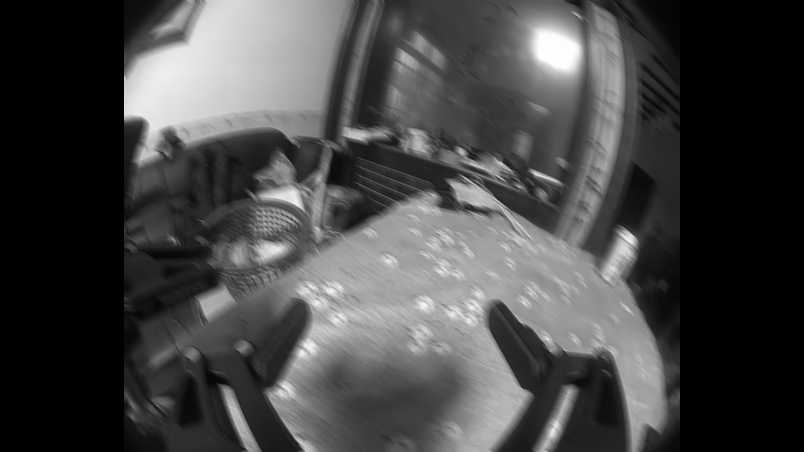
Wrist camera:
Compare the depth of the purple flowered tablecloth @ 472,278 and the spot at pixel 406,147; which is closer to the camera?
The purple flowered tablecloth @ 472,278
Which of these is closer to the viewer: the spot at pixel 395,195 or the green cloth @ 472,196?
The green cloth @ 472,196
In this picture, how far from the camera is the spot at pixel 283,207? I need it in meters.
0.373 metres
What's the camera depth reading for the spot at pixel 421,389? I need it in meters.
0.178 metres
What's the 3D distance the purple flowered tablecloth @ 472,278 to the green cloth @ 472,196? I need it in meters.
0.347 metres
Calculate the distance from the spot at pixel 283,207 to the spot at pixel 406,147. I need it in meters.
0.814 metres
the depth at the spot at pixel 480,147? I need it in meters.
0.944 metres
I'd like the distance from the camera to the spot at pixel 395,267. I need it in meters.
0.344 metres
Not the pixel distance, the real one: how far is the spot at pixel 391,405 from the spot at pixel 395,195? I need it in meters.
1.023 metres
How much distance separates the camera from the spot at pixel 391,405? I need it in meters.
0.159 metres
